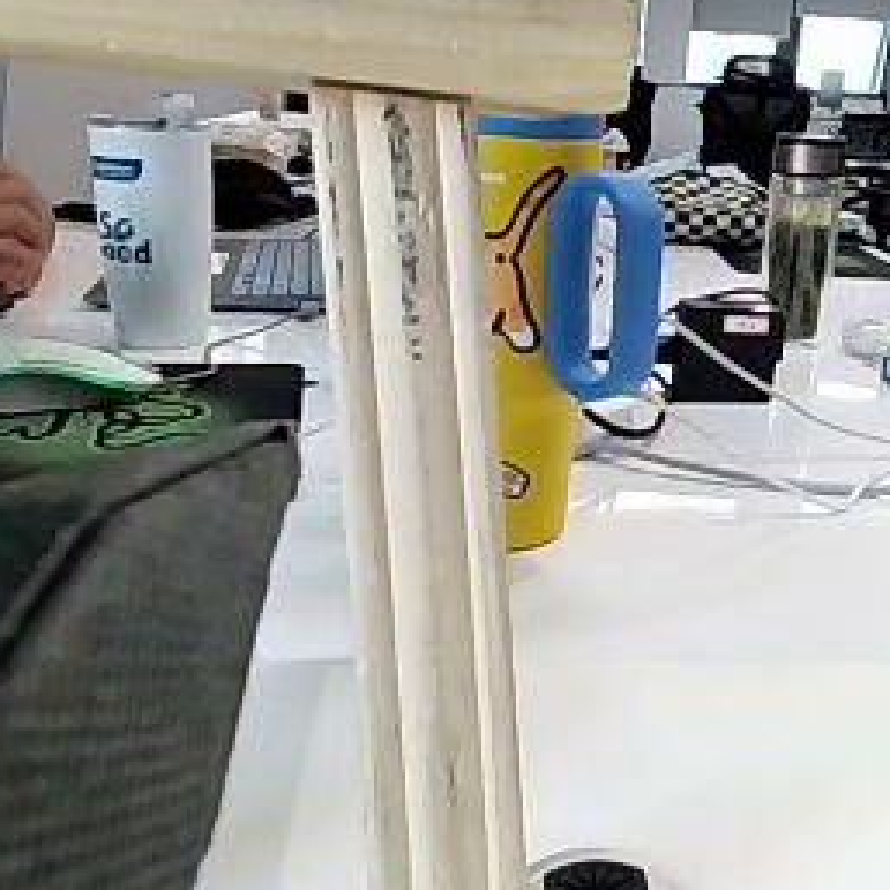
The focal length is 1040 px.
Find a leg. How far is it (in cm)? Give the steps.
Pixel: (403, 230)
Edges: (354, 561), (502, 550)
Apparent size = sqrt((502 - 354)**2 + (561 - 550)**2) = 148 px
Physical size ~ 3.3 cm
Depth = focal length * physical size / apparent size = 1040 * 3.3 / 148 = 23.2 cm
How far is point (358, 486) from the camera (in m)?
0.227
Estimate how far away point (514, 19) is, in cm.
21.5
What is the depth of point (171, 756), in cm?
7.6
